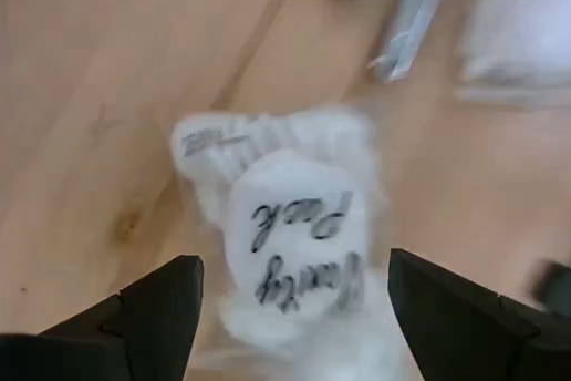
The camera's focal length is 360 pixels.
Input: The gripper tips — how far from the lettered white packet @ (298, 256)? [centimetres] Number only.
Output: 1.5
